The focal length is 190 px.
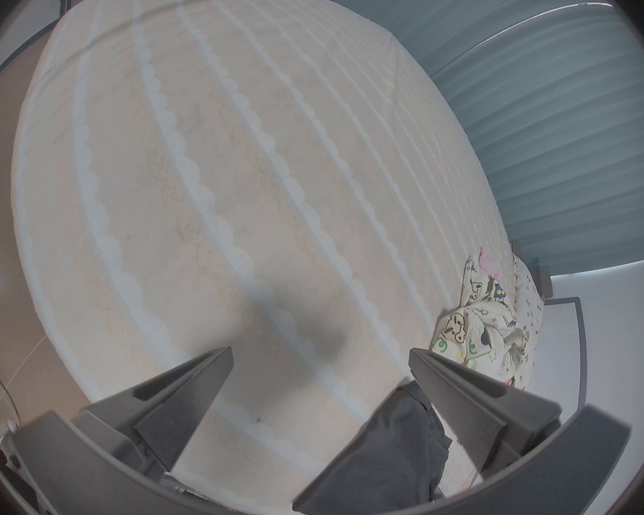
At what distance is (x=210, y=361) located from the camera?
69mm

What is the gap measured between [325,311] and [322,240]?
65 millimetres

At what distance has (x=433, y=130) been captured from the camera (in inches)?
16.75

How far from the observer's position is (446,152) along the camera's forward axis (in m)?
0.442

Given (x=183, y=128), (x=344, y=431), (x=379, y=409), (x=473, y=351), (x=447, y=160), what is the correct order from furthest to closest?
(x=447, y=160) > (x=473, y=351) > (x=379, y=409) > (x=344, y=431) > (x=183, y=128)

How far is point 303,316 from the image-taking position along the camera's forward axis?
0.156m

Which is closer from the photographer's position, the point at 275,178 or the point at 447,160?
the point at 275,178

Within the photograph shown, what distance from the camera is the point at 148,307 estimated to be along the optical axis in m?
0.097

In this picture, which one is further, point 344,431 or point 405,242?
point 405,242

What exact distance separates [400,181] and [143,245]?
312 mm

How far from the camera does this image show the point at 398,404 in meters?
0.186

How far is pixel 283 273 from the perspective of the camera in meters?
0.153

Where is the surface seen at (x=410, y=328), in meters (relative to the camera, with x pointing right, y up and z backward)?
(0.115, -0.092, -0.229)

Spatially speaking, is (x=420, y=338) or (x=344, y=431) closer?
(x=344, y=431)

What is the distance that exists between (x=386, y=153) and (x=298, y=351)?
0.286 meters

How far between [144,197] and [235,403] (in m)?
0.165

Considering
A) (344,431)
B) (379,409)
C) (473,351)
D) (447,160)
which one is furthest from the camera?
(447,160)

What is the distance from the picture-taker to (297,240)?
165 mm

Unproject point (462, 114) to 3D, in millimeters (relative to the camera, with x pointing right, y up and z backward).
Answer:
(945, 959, -932)

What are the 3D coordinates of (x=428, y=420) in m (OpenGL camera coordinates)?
(0.146, -0.222, -0.194)

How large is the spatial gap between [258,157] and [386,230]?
0.540ft

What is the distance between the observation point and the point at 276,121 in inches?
6.78

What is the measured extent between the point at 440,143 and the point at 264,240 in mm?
547
